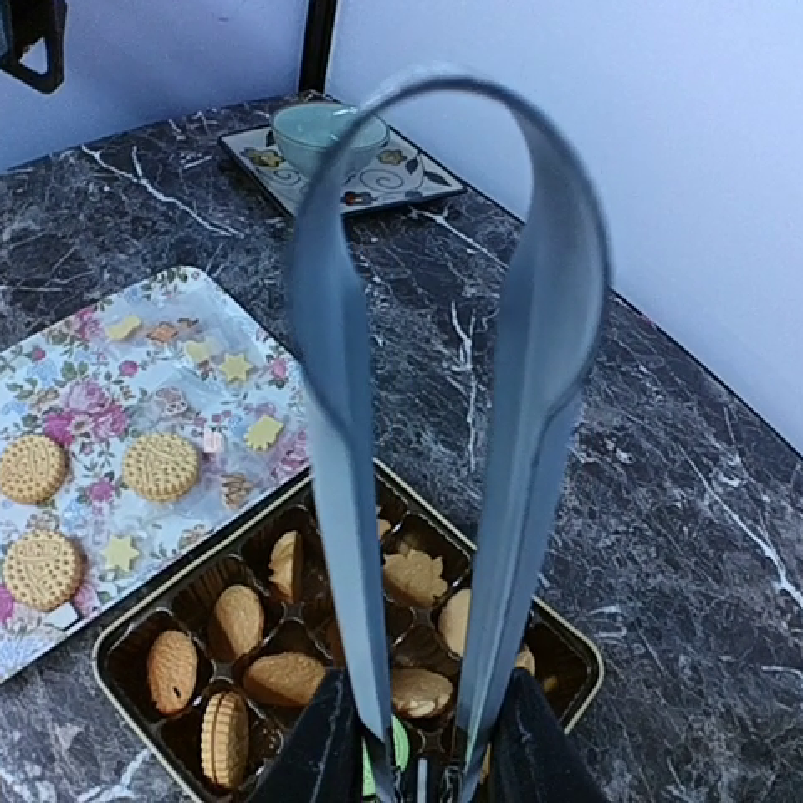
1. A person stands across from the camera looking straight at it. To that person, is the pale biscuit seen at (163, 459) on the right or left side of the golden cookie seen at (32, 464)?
left
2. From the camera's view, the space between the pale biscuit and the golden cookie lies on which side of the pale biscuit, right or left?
left
